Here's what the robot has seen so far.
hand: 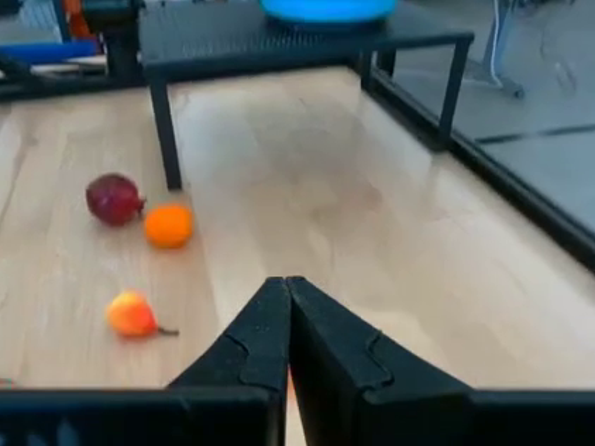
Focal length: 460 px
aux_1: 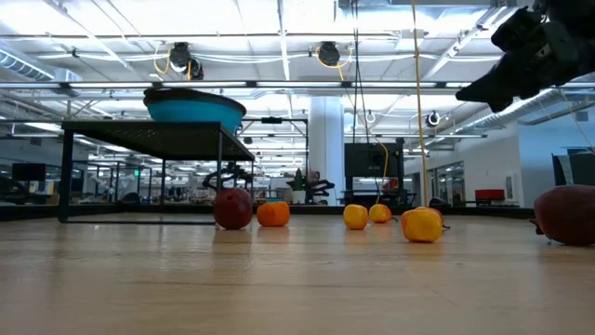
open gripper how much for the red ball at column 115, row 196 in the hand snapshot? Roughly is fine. 0.05 meters.
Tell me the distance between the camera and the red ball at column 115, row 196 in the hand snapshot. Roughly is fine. 0.42 meters.
